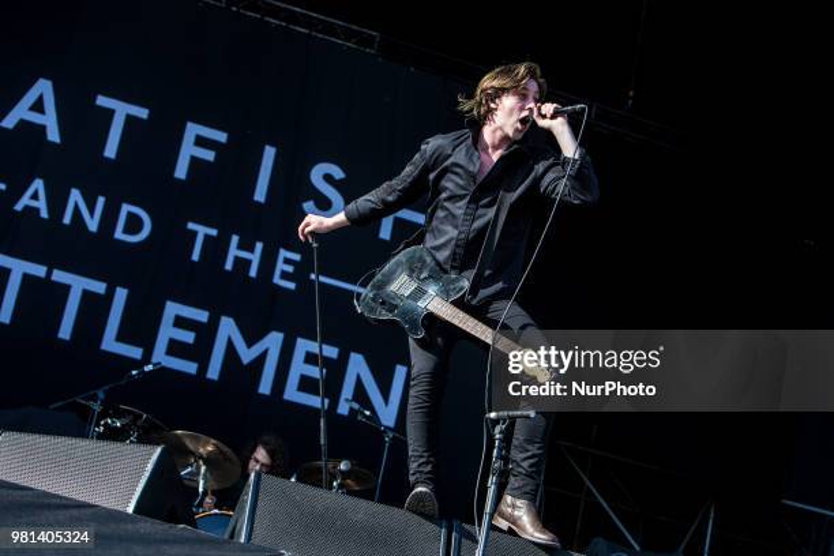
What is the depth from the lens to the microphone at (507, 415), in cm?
328.7
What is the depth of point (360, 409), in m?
6.64
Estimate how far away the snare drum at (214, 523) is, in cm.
514.5
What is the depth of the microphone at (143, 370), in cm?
641.0
